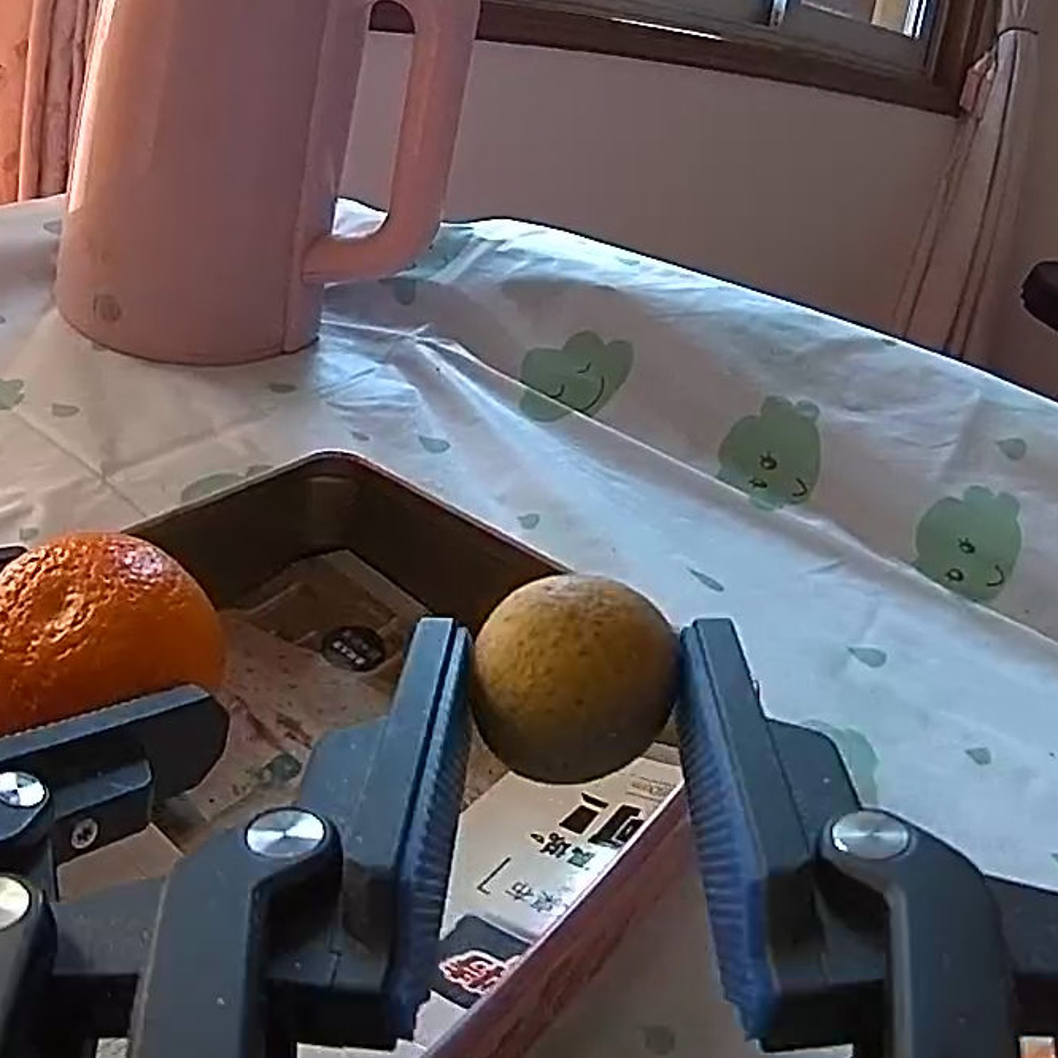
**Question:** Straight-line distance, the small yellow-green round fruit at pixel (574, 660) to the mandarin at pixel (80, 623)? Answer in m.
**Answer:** Roughly 0.086 m

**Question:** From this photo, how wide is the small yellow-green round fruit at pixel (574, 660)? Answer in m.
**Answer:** Roughly 0.024 m

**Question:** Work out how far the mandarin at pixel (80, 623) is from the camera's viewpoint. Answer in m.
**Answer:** Roughly 0.141 m

